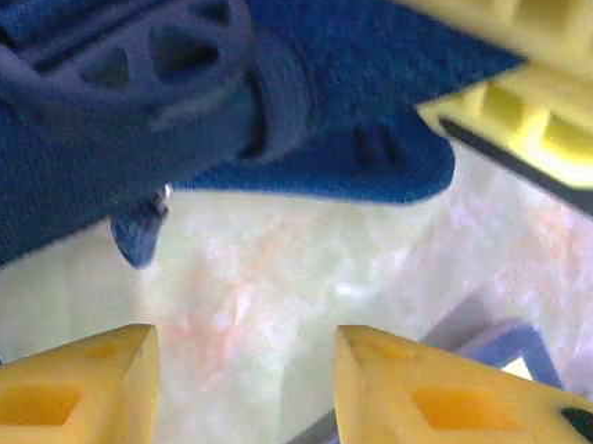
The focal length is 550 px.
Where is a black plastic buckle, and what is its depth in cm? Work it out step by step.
Location: (158, 54)
Edges: (17, 110), (247, 7)
Apparent size = sqrt((247 - 17)^2 + (110 - 7)^2) = 252 px
True size: about 3.5 cm
Depth = focal length * true size / apparent size = 550 * 3.5 / 252 = 7.6 cm
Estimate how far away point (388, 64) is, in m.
0.085
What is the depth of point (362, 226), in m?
0.254
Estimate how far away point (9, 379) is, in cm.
7.0
